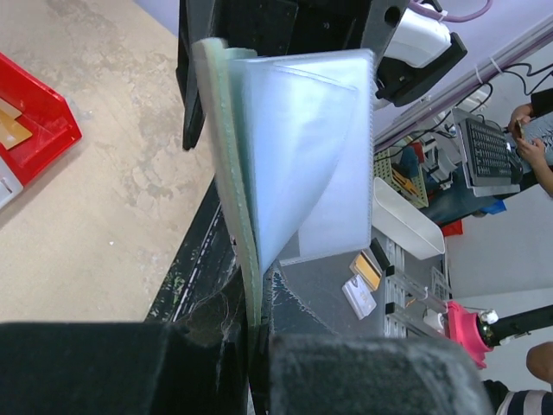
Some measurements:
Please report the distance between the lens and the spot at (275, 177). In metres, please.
About 0.092 m

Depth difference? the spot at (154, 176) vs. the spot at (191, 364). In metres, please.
About 0.561 m

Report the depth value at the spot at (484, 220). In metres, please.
About 3.044 m

